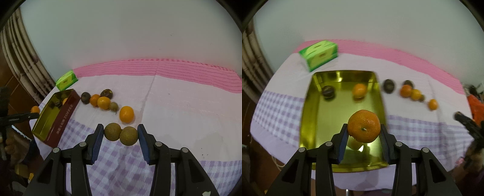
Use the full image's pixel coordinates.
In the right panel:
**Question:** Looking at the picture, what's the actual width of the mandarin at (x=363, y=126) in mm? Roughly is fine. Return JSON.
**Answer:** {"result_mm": 38}

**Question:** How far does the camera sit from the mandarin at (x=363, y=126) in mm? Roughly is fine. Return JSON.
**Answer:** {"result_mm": 99}

